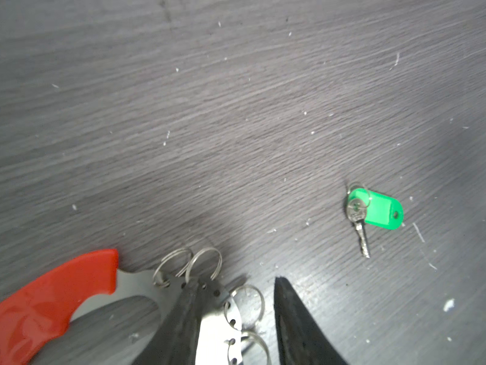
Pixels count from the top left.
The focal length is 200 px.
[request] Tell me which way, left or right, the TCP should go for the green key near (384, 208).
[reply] The answer is right.
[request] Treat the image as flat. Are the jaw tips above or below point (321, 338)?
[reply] The jaw tips appear above point (321, 338) in the image.
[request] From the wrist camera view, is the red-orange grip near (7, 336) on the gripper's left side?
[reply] Yes
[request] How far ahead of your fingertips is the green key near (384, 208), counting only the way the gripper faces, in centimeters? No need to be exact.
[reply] About 6 centimeters along the axis.
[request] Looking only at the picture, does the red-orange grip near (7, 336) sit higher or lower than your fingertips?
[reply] In the picture, the red-orange grip near (7, 336) appears lower than the fingertips.
